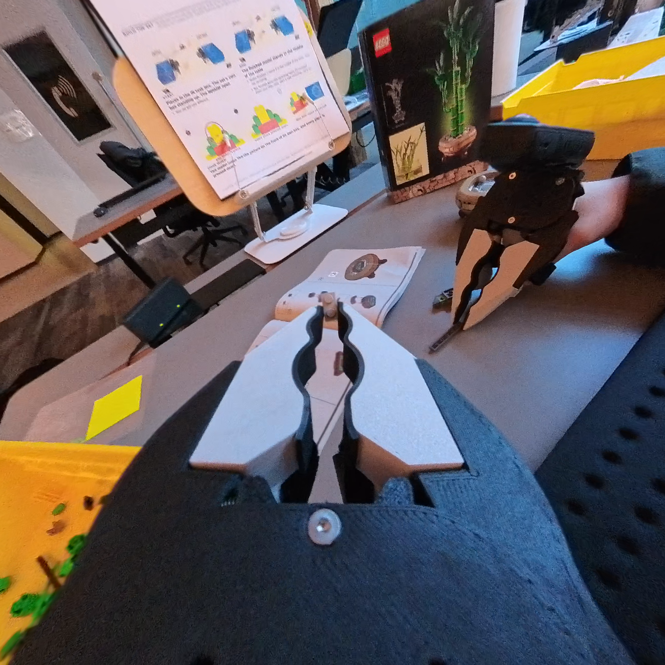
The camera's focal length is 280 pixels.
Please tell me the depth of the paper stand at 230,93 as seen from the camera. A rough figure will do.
18 in.

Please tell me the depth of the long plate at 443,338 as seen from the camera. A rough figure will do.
12 in.

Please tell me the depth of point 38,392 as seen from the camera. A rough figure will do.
20 in.

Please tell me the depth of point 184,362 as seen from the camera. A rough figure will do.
17 in.

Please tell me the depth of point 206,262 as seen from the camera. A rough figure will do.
103 in.

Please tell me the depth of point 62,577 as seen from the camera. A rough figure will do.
10 in.

